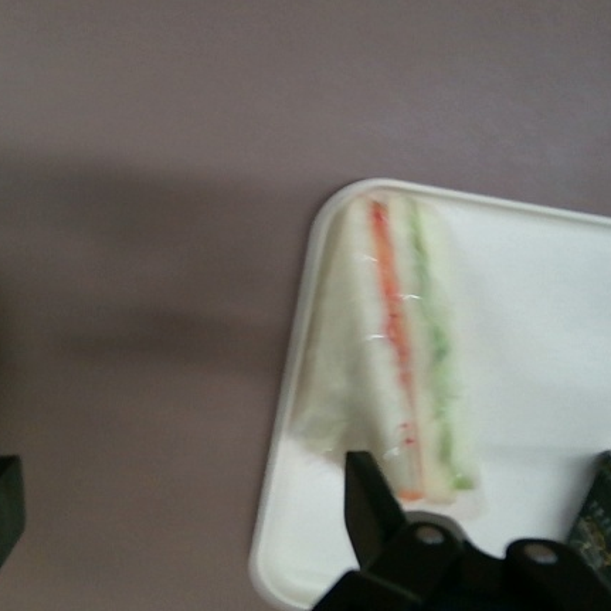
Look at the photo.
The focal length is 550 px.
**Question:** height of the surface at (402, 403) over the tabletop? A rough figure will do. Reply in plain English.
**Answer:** Its height is 7 centimetres.

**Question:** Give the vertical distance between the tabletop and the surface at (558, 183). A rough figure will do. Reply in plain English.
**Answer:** Its height is 0 centimetres.

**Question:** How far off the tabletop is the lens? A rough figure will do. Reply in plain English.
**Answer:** The camera is at 31 centimetres.

